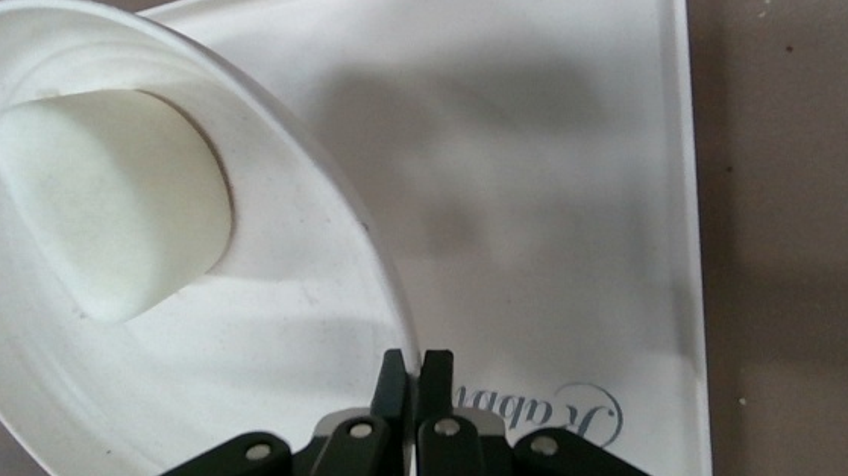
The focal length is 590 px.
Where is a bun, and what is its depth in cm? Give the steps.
Pixel: (114, 197)
Opposite edges: (67, 95), (178, 290)
Size in pixels = √((178 - 67)² + (290 - 95)²) = 224 px
True size ≈ 6.0 cm
Distance = focal length · true size / size in pixels = 590 · 6.0 / 224 = 15.8 cm
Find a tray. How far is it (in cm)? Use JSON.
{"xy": [575, 152], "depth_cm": 18.9}
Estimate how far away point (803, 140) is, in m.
0.159
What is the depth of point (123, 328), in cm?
20.5
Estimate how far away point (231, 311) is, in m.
0.190
